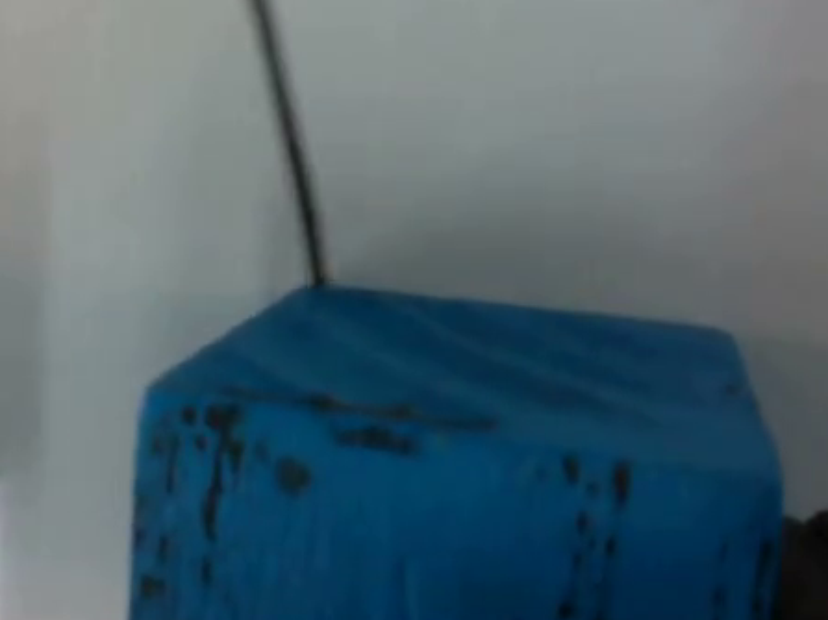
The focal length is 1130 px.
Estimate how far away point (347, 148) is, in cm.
13.9
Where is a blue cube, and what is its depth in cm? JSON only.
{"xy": [460, 520], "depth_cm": 9.2}
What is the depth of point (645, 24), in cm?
12.9
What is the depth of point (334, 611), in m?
0.095
